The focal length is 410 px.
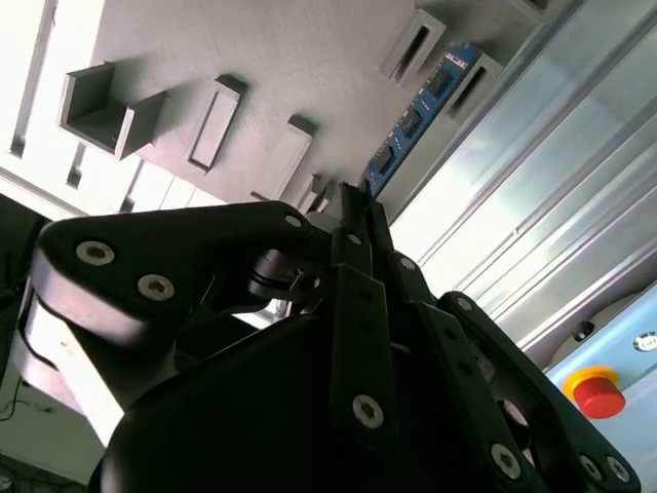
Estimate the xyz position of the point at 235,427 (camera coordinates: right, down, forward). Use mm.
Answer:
(-14, 28, 62)

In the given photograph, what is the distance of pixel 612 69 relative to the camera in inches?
8.81

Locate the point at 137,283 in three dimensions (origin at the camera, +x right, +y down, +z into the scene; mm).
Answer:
(-34, 7, 73)

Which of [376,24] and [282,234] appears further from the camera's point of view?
[376,24]

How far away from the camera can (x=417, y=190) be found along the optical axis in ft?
0.881

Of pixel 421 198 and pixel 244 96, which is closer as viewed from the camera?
pixel 244 96

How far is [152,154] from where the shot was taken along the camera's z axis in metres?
0.264

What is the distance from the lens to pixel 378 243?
0.140 metres

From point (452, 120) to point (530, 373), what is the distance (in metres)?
0.151

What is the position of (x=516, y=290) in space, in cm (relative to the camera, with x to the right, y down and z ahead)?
(14.2, 3.5, 30.4)

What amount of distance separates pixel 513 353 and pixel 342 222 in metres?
0.066

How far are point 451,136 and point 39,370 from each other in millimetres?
227

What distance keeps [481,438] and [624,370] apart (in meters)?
0.282

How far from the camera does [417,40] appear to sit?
0.668 feet

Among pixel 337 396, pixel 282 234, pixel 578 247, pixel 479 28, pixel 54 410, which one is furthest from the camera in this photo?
pixel 54 410

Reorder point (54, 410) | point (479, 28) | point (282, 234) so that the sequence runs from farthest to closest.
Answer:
point (54, 410) → point (479, 28) → point (282, 234)

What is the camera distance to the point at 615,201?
263 millimetres

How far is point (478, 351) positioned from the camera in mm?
112

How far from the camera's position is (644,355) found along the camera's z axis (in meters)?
0.273

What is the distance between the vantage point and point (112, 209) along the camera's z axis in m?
0.295

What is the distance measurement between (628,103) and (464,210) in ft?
0.357

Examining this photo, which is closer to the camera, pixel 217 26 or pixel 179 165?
pixel 217 26

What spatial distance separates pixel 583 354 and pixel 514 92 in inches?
7.27
